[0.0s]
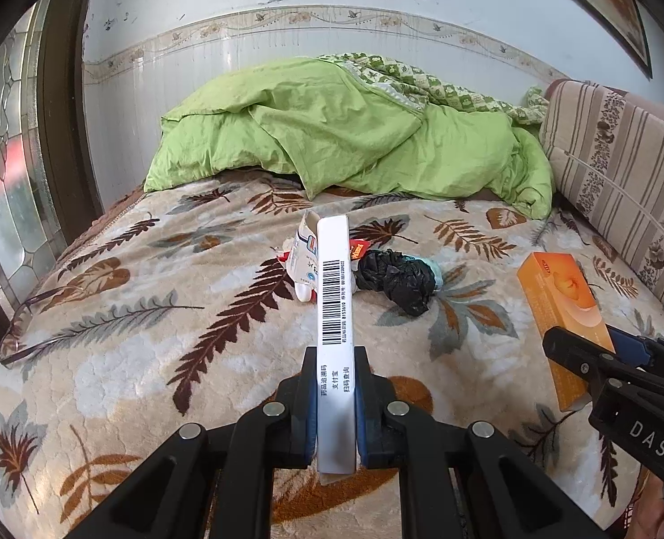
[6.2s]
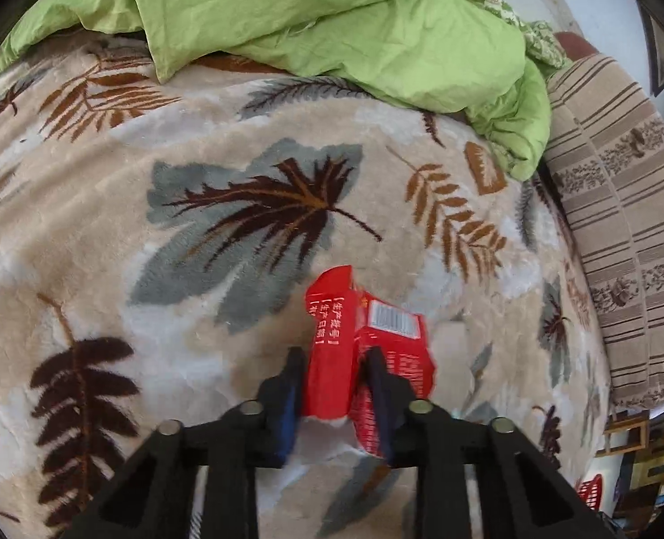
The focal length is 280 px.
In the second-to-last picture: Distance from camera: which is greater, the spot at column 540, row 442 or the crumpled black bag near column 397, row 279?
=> the crumpled black bag near column 397, row 279
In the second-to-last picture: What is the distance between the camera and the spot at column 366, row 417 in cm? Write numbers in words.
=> seven centimetres
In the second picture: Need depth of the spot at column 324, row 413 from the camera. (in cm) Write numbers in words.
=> eight centimetres
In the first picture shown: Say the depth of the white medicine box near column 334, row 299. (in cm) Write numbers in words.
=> eleven centimetres
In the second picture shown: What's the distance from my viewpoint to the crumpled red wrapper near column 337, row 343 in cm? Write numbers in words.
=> ten centimetres
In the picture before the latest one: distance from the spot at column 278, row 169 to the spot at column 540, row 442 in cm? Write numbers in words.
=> fifty-seven centimetres
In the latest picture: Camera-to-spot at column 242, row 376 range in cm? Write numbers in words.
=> eleven centimetres
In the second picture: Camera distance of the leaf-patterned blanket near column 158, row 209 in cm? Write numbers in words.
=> twelve centimetres
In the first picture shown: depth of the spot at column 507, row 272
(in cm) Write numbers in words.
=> thirty-four centimetres
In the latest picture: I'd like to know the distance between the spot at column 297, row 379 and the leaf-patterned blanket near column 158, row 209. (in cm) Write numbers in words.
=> eleven centimetres
